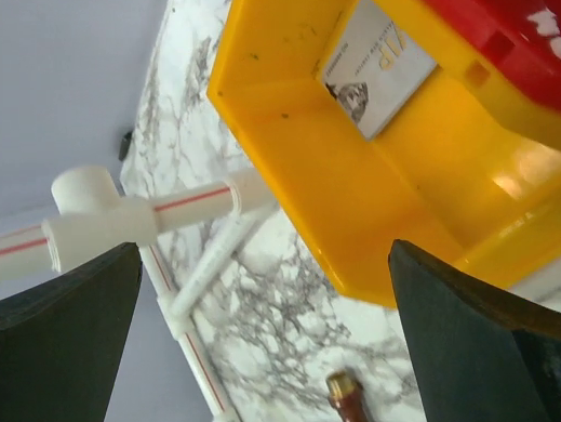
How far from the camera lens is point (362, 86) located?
240 mm

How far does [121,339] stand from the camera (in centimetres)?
13.0

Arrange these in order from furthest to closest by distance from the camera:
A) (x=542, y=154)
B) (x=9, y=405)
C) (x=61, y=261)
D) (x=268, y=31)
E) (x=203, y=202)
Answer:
(x=203, y=202) → (x=61, y=261) → (x=268, y=31) → (x=542, y=154) → (x=9, y=405)

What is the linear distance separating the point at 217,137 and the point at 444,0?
32.0 cm

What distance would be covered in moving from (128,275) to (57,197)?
0.167m

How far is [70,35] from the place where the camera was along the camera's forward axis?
0.429 metres

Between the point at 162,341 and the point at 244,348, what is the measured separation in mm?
279

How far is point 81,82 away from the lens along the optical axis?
501 mm

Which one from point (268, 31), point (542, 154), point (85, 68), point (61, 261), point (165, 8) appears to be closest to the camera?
point (542, 154)

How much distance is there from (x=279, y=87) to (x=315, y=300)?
0.613ft

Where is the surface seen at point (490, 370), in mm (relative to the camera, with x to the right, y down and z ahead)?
(39, 29, 79)

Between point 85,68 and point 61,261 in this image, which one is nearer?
point 61,261

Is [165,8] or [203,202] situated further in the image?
[165,8]

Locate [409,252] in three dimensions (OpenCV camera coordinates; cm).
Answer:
(3.9, 1.2, 12.8)

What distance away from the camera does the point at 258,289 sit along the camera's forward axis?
440 millimetres

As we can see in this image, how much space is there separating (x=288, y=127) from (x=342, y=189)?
0.160 ft

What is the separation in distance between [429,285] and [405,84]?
14.1 centimetres

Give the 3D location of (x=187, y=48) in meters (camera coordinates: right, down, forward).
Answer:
(-0.093, -0.163, 0.419)

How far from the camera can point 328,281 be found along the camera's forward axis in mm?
341

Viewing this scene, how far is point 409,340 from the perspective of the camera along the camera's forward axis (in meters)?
0.128

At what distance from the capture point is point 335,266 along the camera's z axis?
202 mm

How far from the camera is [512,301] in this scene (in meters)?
0.089

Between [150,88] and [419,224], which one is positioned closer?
[419,224]
